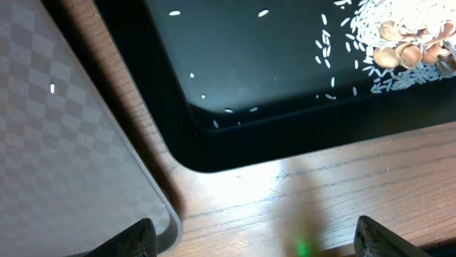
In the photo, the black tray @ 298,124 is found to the right of the gripper.
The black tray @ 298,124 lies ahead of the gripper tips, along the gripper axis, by 0.11 m.
